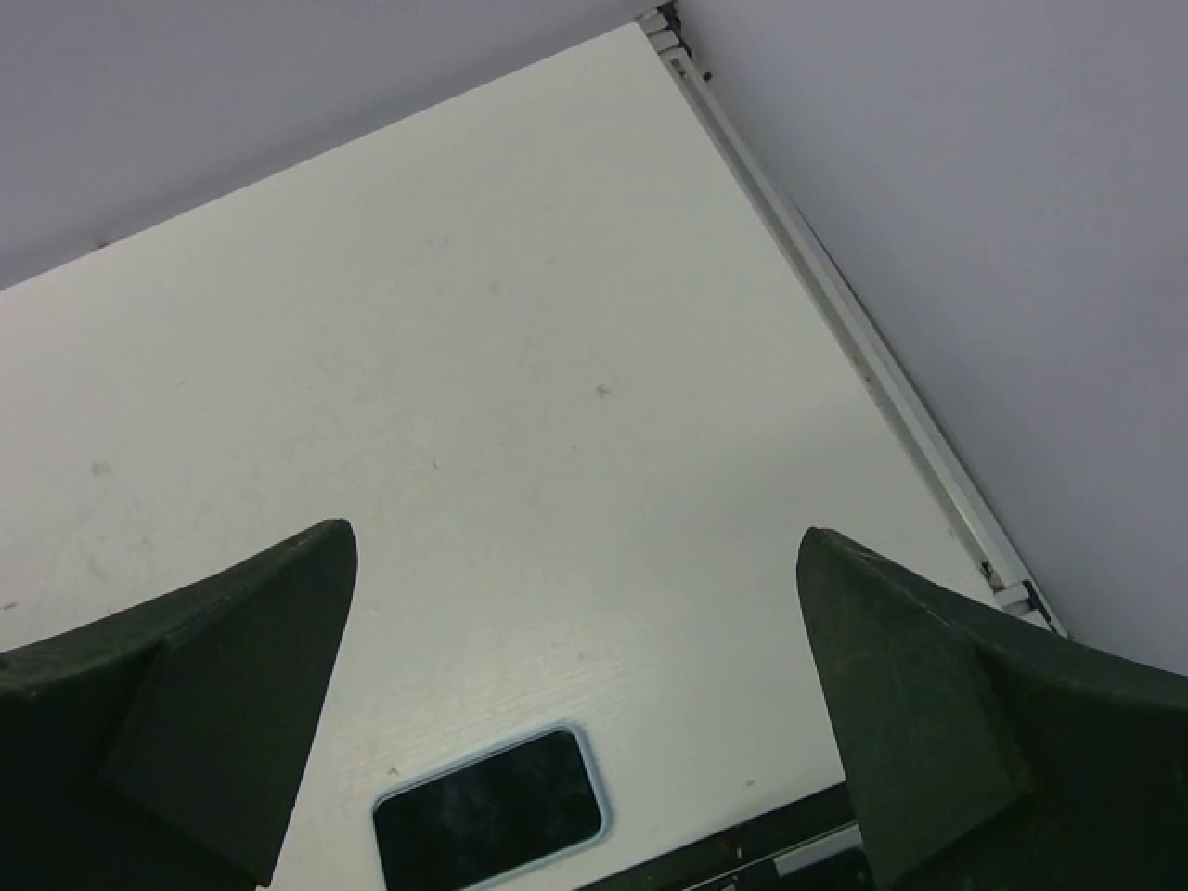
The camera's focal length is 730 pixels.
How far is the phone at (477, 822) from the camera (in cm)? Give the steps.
True size ≈ 14.9 cm
Edges: (380, 858), (594, 779)
Apparent size = √((594 − 380)² + (858 − 779)²) = 228 px
Distance = focal length × true size ÷ apparent size = 730 × 14.9 ÷ 228 = 47.7 cm
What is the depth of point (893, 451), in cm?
52.2
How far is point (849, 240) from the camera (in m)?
0.589
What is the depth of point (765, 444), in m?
0.541
